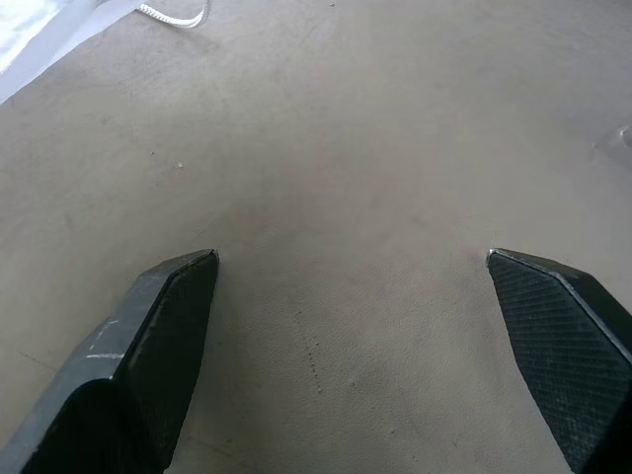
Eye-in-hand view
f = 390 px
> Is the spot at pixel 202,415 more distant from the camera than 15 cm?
no
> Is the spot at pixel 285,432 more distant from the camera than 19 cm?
no
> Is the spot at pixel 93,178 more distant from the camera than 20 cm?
no
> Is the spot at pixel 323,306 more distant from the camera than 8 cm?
yes
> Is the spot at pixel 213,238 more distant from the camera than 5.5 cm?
yes
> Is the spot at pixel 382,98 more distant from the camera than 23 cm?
no
